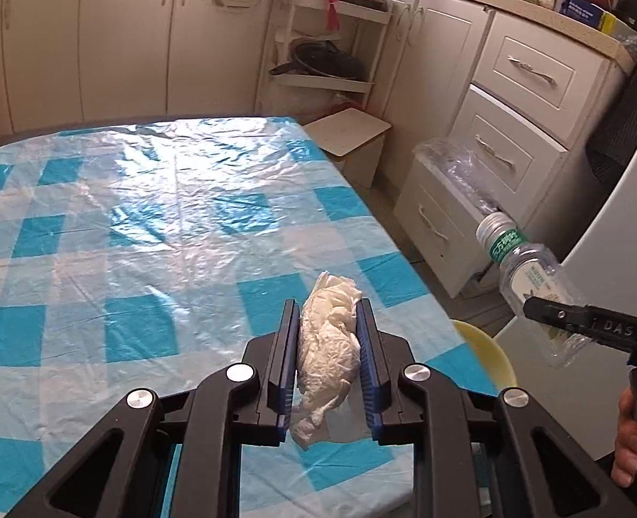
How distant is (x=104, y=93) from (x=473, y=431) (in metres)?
1.410

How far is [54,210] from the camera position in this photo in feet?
0.860

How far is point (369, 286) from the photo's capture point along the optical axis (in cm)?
28.8

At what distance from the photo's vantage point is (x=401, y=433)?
6.7cm

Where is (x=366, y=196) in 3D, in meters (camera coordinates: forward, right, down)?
(1.159, 0.172, -0.221)

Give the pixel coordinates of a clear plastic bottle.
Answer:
(535, 275)

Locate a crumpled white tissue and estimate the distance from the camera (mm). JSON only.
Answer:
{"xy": [328, 352], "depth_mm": 95}

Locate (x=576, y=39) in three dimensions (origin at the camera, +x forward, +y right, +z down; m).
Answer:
(0.397, 0.526, -0.423)

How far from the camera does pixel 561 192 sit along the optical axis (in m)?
0.595

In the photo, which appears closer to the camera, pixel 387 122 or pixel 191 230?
pixel 191 230

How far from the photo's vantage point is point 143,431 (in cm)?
5.6

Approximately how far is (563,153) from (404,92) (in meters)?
0.597

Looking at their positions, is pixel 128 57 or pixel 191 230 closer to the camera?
pixel 191 230

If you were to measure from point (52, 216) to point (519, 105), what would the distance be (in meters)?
0.861

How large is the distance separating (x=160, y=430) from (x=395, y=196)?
3.621ft

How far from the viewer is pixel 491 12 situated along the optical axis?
1.859 feet

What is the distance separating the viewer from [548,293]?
206 millimetres

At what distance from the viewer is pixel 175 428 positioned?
6.6 cm

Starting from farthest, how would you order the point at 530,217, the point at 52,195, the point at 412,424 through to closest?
the point at 530,217 → the point at 52,195 → the point at 412,424

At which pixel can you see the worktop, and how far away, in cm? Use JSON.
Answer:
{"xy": [111, 221], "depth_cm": 27.5}
